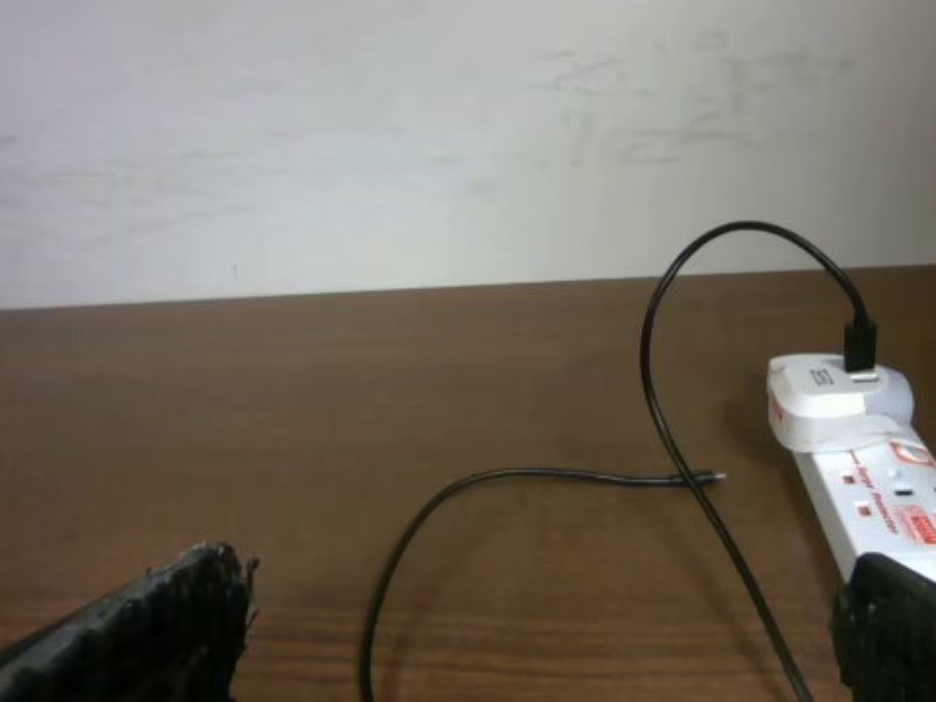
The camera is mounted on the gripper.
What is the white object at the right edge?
It is a power strip with a plug adapter in it.
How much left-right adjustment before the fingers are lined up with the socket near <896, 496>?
right by 16.6 centimeters
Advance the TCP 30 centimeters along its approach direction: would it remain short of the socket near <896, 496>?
nope
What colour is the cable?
The cable is black.
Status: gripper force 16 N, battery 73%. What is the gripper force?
The gripper force is 16 N.
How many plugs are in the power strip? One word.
One
